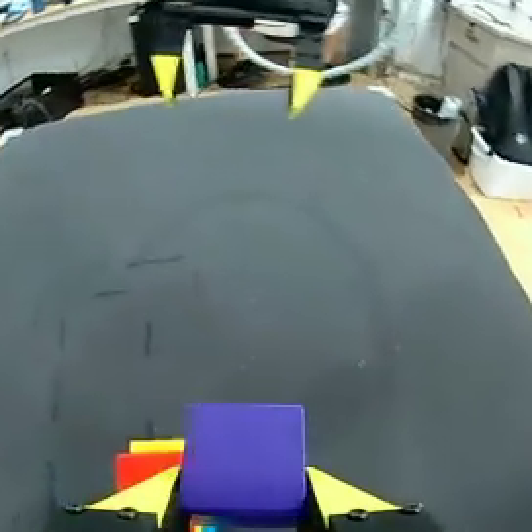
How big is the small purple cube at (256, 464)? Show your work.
Physical size ~ 3.0 cm
Opposite edges: (182, 464), (304, 464)
Size in pixels = 304 - 182 = 122 px
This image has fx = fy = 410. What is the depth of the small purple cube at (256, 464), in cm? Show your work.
Distance = focal length * physical size / size in pixels = 410 * 3.0 / 122 = 10.1 cm
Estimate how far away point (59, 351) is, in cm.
35.0
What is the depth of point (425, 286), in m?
0.375
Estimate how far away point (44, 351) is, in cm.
35.1
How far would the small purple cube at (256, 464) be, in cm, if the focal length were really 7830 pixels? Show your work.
Distance = focal length * physical size / size in pixels = 7830 * 3.0 / 122 = 192.5 cm
